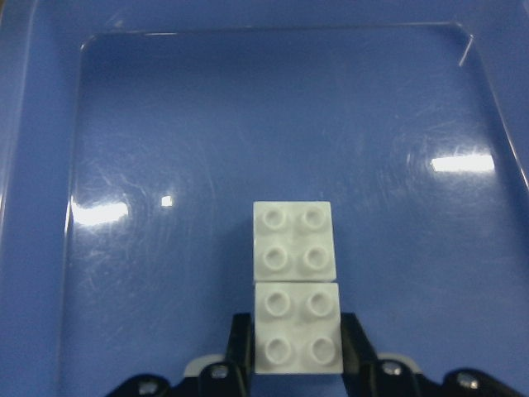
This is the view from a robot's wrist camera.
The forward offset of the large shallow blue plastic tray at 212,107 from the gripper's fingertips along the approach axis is 4.3cm.
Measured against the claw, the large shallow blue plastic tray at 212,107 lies left.
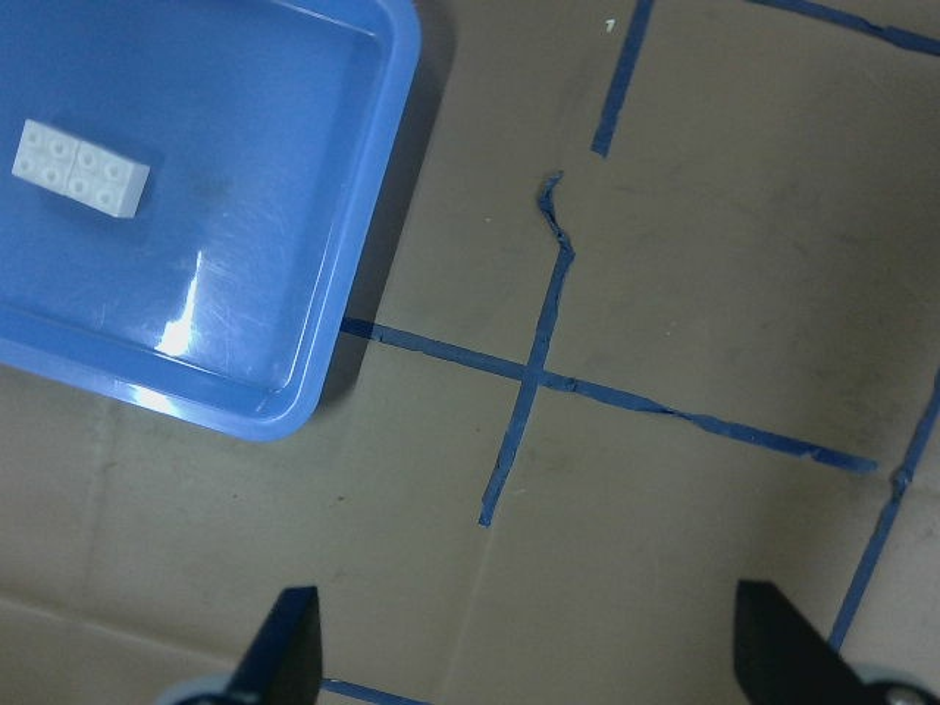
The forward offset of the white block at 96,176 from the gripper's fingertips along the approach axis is 23.5cm.
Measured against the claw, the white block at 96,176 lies left.
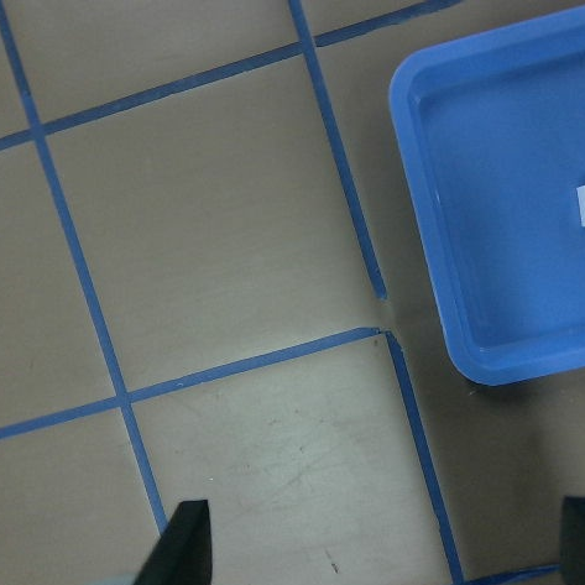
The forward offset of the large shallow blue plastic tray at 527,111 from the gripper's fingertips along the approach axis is 32.1cm.
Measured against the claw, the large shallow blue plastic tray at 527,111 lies right.
